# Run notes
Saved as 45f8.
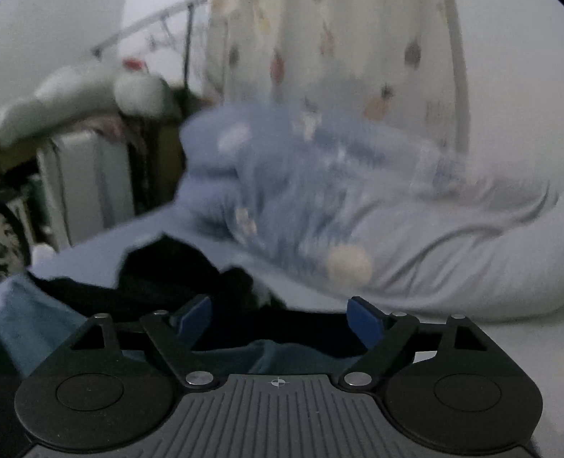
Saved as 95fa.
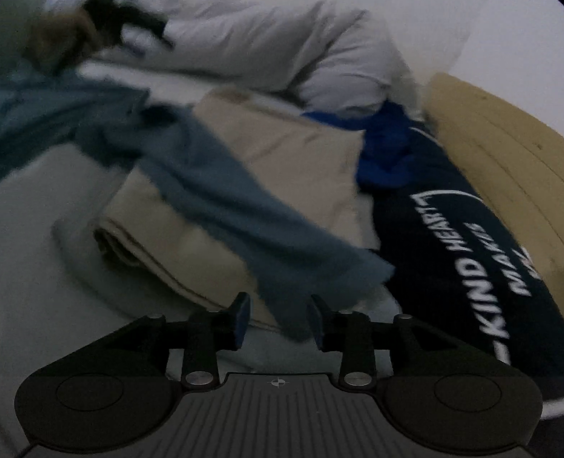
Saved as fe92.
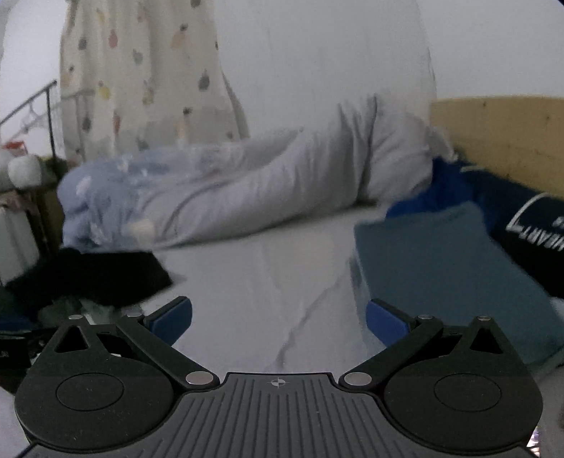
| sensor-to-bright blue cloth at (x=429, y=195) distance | 703 millimeters |
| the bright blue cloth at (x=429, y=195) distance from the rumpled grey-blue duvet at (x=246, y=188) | 523 millimeters |
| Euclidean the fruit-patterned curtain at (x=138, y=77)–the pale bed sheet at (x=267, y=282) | 1312 millimeters |
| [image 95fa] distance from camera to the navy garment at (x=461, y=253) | 256 millimeters |
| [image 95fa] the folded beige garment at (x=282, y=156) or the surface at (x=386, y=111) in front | The folded beige garment at (x=282, y=156) |
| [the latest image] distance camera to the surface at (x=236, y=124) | 1194 millimeters |
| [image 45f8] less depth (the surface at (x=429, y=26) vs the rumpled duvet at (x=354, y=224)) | The rumpled duvet at (x=354, y=224) |
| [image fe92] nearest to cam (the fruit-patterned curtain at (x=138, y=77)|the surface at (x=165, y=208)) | The surface at (x=165, y=208) |
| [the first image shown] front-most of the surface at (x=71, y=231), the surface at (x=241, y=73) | The surface at (x=71, y=231) |
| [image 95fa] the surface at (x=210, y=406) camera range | 45 millimeters |
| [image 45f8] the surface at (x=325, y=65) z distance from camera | 868 millimeters |
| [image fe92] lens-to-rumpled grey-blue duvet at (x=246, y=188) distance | 713 millimeters |
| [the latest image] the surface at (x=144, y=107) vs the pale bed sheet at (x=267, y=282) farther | The surface at (x=144, y=107) |
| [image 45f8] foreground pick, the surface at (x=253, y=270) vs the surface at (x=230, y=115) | The surface at (x=253, y=270) |
